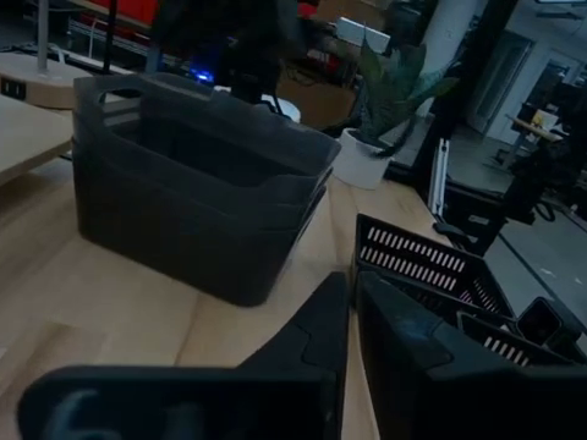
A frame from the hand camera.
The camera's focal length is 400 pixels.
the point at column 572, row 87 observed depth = 431.6 cm
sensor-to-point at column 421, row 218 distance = 66.2 cm
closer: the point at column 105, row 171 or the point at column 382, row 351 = the point at column 382, row 351
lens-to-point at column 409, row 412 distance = 6.5 cm
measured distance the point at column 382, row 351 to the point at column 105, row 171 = 28.5 cm
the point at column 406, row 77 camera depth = 61.0 cm
